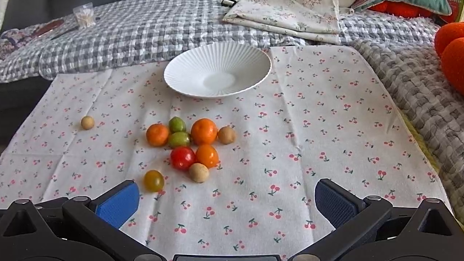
Q: If the yellow fruit at (x=87, y=122) stays put and the red tomato at (x=182, y=156) is nudged sideways toward it, is the red tomato at (x=182, y=156) nudged right or left?
A: left
Q: If the camera photo were rotated 360 degrees, which side of the yellow fruit at (x=87, y=122) would the tan fruit at (x=226, y=135) appear on: right or left?
A: right
